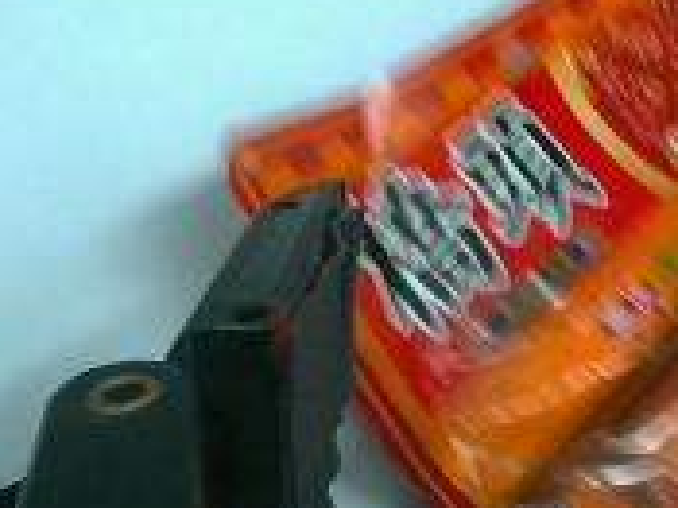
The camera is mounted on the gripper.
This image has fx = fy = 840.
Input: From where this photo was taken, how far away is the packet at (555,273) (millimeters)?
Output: about 171 mm
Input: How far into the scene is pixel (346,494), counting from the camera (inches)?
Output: about 6.0 in
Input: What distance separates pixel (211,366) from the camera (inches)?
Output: about 3.0 in
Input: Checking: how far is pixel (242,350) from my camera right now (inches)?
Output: about 3.0 in
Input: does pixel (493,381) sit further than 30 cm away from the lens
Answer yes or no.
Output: no
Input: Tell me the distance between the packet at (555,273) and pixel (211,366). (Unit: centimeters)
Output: about 11.0 cm
